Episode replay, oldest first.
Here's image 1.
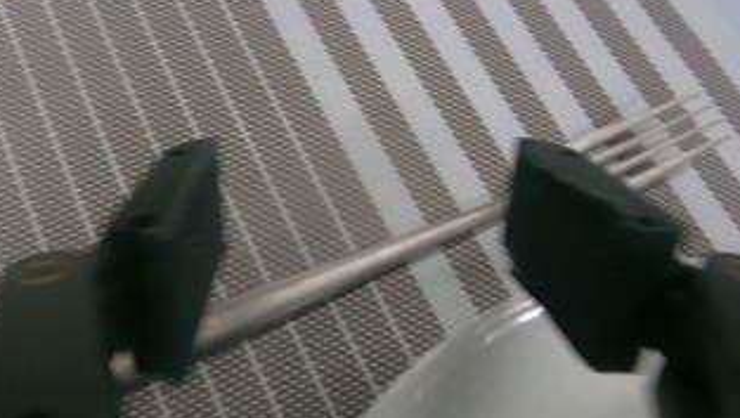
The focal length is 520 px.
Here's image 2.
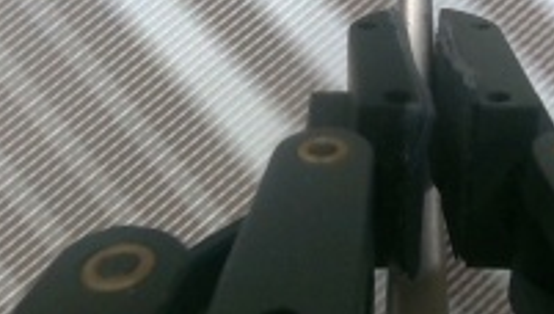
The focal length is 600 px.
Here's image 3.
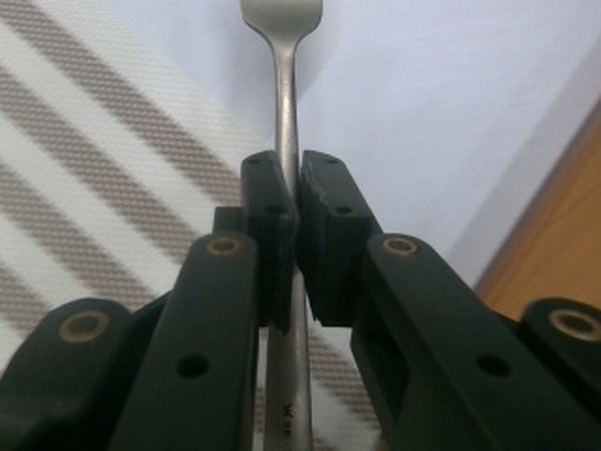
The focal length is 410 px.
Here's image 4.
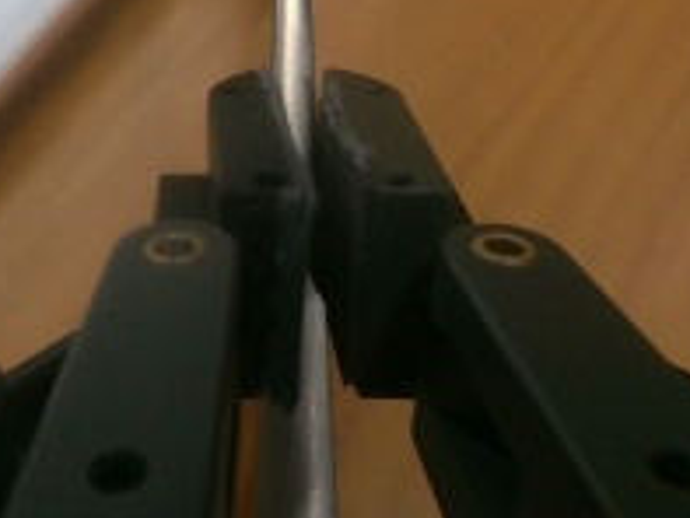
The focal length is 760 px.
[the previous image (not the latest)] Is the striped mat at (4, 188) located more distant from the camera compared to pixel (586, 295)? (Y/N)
N
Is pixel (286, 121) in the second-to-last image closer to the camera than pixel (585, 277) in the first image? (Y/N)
N
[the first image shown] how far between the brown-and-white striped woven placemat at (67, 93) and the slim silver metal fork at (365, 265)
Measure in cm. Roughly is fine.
10cm
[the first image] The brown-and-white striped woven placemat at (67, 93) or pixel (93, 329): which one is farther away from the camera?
the brown-and-white striped woven placemat at (67, 93)
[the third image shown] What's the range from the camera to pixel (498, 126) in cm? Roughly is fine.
15cm
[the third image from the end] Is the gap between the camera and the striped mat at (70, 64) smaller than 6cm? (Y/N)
N
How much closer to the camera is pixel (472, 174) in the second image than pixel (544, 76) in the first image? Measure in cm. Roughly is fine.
10cm
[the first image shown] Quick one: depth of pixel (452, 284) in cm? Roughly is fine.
15cm
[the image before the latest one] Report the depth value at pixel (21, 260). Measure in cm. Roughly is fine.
12cm
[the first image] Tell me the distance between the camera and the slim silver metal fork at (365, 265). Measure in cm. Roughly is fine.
15cm
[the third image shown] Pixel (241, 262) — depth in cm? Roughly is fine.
7cm
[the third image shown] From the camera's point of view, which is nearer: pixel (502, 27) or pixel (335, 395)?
pixel (335, 395)
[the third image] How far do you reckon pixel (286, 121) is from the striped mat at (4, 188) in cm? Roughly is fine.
9cm
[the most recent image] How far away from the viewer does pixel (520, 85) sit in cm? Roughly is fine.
14cm
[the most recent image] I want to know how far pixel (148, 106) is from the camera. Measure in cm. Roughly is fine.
12cm
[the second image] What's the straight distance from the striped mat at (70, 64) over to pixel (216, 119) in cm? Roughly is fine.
3cm
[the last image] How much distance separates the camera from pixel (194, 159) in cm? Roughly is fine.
12cm
